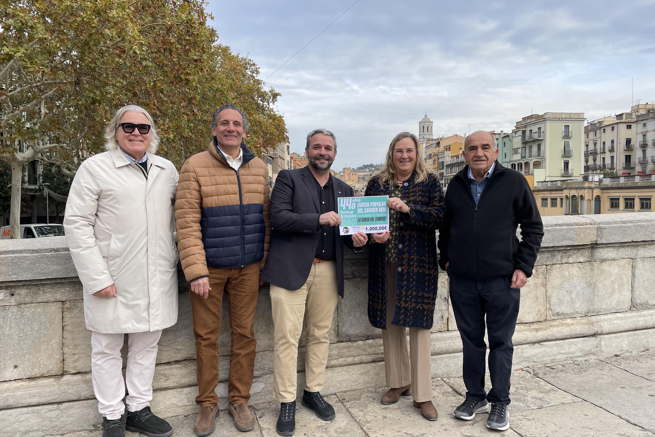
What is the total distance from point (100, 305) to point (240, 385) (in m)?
1.10

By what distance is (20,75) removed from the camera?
45.2ft

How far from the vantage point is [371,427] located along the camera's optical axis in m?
3.01

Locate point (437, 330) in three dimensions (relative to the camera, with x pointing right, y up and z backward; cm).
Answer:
(99, -100, -388)

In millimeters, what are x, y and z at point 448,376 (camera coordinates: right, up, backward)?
(1073, -1398, -3854)

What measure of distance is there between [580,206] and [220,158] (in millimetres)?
60213

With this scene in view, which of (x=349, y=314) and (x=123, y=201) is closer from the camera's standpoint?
(x=123, y=201)

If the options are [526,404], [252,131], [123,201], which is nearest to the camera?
[123,201]

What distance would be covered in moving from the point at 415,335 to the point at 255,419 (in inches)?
51.5

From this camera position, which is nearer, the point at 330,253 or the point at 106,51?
the point at 330,253

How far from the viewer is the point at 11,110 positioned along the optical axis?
1342cm

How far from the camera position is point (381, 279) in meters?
3.27

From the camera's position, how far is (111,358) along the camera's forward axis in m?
2.79

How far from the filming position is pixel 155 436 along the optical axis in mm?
2850

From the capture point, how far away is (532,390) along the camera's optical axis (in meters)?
3.55

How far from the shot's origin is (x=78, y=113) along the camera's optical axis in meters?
13.1

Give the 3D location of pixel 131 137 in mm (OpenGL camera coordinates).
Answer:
(-1251, 519, -2779)

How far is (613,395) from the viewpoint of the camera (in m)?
3.40

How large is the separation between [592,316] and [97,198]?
4.44 m

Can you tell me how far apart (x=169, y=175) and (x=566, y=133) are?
256 ft

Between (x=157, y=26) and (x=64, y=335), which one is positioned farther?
(x=157, y=26)

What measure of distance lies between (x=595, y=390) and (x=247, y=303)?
9.44 feet

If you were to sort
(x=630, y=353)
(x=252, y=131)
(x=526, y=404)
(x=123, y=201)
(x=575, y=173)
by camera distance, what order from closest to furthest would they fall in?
(x=123, y=201)
(x=526, y=404)
(x=630, y=353)
(x=252, y=131)
(x=575, y=173)
